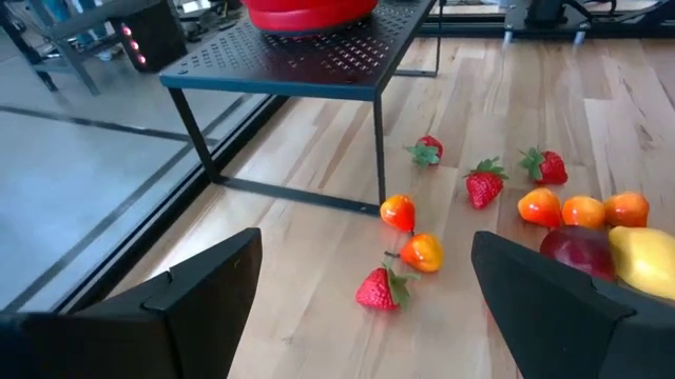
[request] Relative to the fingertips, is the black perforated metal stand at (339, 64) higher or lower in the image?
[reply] higher
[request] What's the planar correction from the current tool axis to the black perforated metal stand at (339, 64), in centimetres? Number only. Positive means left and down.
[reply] [1.1, -5.9]
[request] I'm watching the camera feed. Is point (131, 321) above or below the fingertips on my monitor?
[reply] below
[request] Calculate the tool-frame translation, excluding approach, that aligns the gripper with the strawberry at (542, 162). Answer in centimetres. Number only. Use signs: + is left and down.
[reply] [-18.8, 3.1]
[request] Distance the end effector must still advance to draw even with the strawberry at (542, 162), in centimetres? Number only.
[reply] 22.6
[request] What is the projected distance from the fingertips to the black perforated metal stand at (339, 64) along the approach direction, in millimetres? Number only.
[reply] 210
